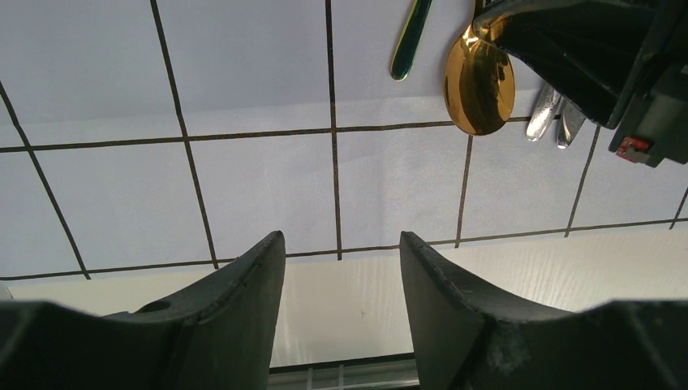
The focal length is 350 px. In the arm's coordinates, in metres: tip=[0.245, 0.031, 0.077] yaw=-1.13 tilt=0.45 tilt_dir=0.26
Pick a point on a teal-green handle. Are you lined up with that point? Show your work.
Teal-green handle: at (402, 61)
Going straight down, the gripper lands at: (333, 178)
Error right in the image: about 0.038 m
Error up in the image: about 0.066 m
Image right, in the arm's axes = (cos(yaw), sin(yaw)) = (cos(-1.13), sin(-1.13)) = (0.427, -0.904)
Image up, in the arm's axes = (-sin(yaw), cos(yaw)) = (0.904, 0.427)
Move = error right * image right + error up * image up = 0.038 * (0.427, -0.904) + 0.066 * (0.904, 0.427) = (0.076, -0.006) m
New position = tip + move = (0.245, 0.031) + (0.076, -0.006) = (0.321, 0.025) m
Distance to move = sqrt(0.076^2 + (-0.006)^2) = 0.076 m
Lined up (within 0.02 m)? 0.076 >= 0.02, so no
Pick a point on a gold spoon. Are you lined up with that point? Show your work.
Gold spoon: at (479, 72)
Going straight down, the gripper lands at: (333, 178)
Error right in the image: about 0.075 m
Error up in the image: about 0.061 m
Image right, in the arm's axes = (cos(yaw), sin(yaw)) = (cos(-1.13), sin(-1.13)) = (0.427, -0.904)
Image up, in the arm's axes = (-sin(yaw), cos(yaw)) = (0.904, 0.427)
Move = error right * image right + error up * image up = 0.075 * (0.427, -0.904) + 0.061 * (0.904, 0.427) = (0.087, -0.042) m
New position = tip + move = (0.245, 0.031) + (0.087, -0.042) = (0.332, -0.011) m
Distance to move = sqrt(0.087^2 + (-0.042)^2) = 0.097 m
Lined up (within 0.02 m)? 0.097 >= 0.02, so no
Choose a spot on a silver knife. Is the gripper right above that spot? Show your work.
Silver knife: at (548, 99)
Going straight down, the gripper lands at: (333, 178)
Error right in the image: about 0.126 m
Error up in the image: about 0.044 m
Image right, in the arm's axes = (cos(yaw), sin(yaw)) = (cos(-1.13), sin(-1.13)) = (0.427, -0.904)
Image up, in the arm's axes = (-sin(yaw), cos(yaw)) = (0.904, 0.427)
Move = error right * image right + error up * image up = 0.126 * (0.427, -0.904) + 0.044 * (0.904, 0.427) = (0.094, -0.095) m
New position = tip + move = (0.245, 0.031) + (0.094, -0.095) = (0.339, -0.064) m
Distance to move = sqrt(0.094^2 + (-0.095)^2) = 0.134 m
Lined up (within 0.02 m)? 0.134 >= 0.02, so no
